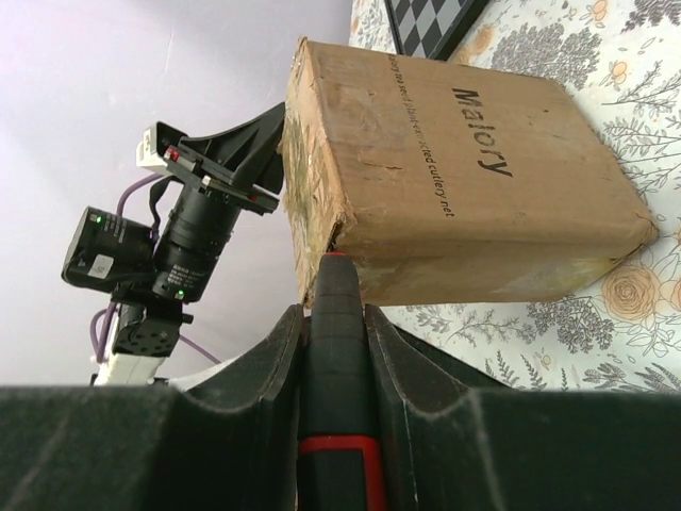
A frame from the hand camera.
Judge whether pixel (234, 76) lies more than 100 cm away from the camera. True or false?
False
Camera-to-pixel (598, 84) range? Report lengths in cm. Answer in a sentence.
It's about 32.1 cm away.
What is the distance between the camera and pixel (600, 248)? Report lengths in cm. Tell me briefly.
Looks like 26.1 cm.
